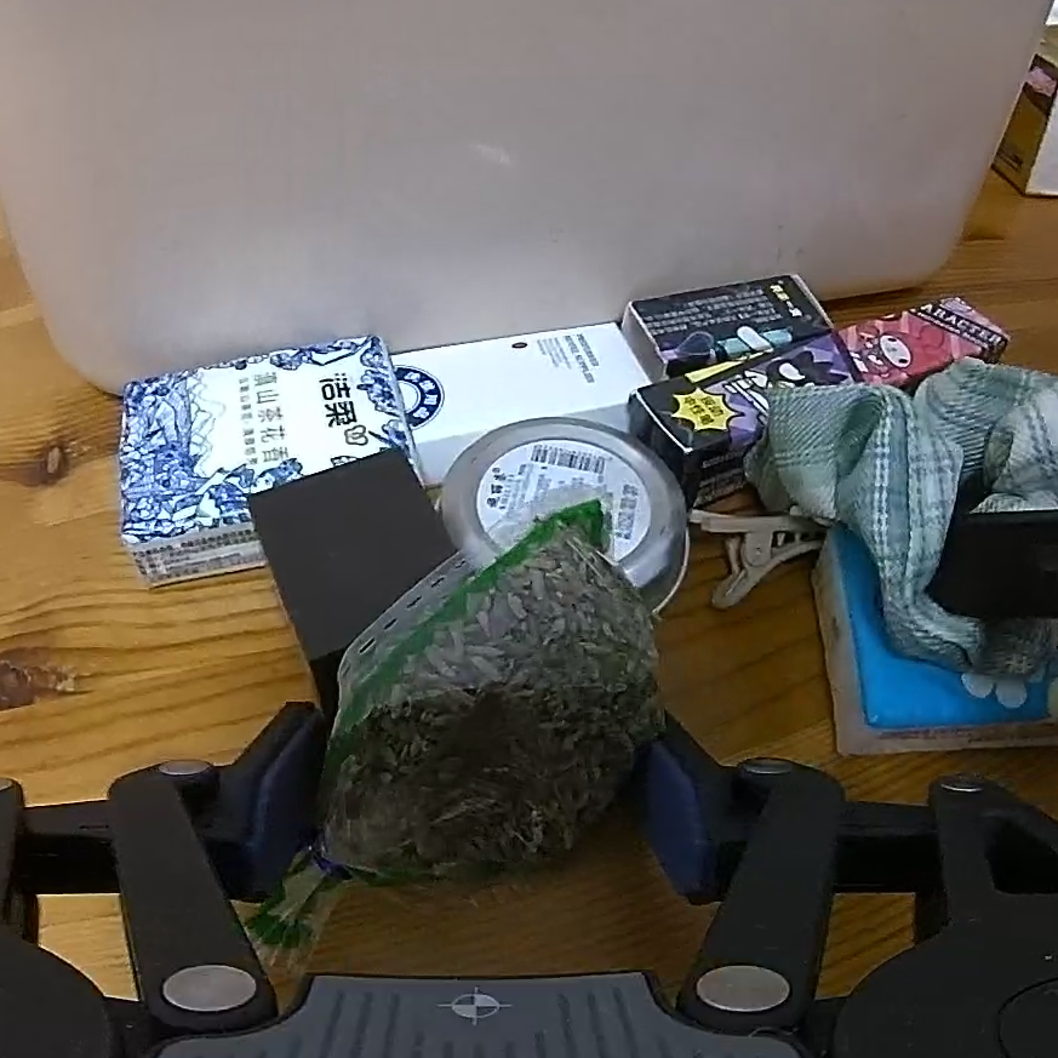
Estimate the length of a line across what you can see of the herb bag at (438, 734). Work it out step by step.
Actual size ~ 4.3 cm
Edge pixels: (370, 629), (525, 868)
Apparent size = sqrt((525 - 370)**2 + (868 - 629)**2) = 285 px
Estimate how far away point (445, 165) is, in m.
0.18
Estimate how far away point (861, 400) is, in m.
0.16
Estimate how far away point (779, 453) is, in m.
0.17
